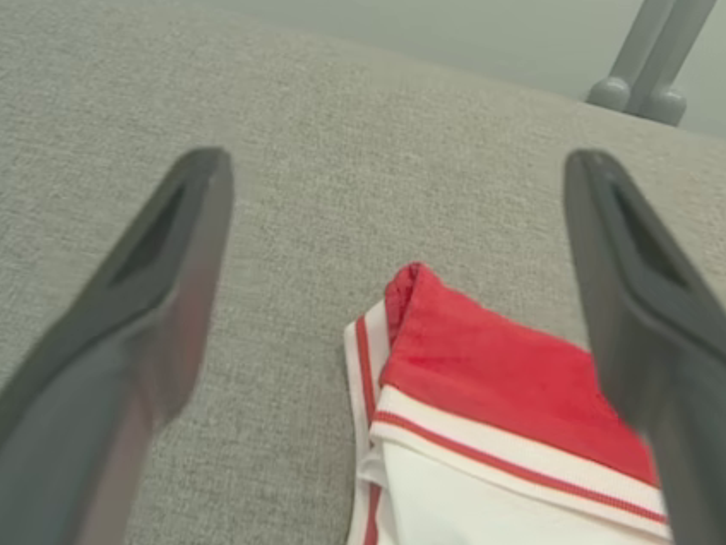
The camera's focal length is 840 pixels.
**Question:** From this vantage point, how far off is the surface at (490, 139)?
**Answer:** Its depth is about 410 millimetres.

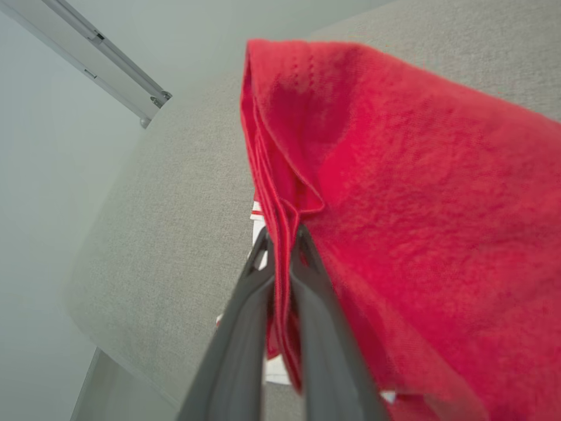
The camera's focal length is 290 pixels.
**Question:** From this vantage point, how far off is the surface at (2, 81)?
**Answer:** Its depth is about 657 millimetres.

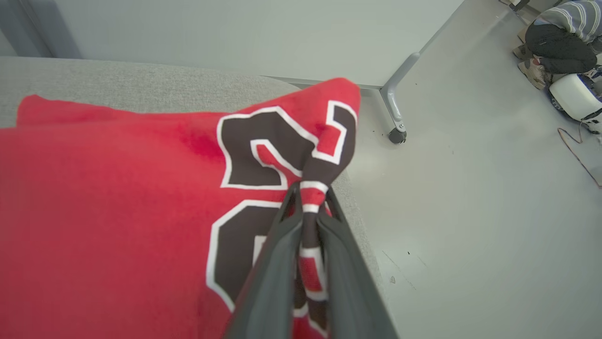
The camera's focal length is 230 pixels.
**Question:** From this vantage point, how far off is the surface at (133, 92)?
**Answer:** Its depth is about 231 millimetres.

